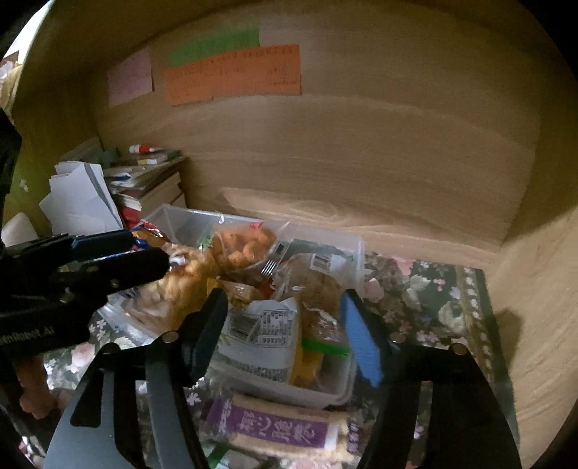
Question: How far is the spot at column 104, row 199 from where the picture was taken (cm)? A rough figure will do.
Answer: About 25cm.

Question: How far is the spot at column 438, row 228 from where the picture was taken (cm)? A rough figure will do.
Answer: About 24cm.

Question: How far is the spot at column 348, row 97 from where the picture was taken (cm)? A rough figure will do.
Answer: About 19cm.

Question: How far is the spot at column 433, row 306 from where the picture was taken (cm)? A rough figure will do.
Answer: About 22cm.

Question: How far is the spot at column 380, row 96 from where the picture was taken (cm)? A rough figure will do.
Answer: About 18cm.

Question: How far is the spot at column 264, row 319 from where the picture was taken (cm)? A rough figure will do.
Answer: About 13cm.

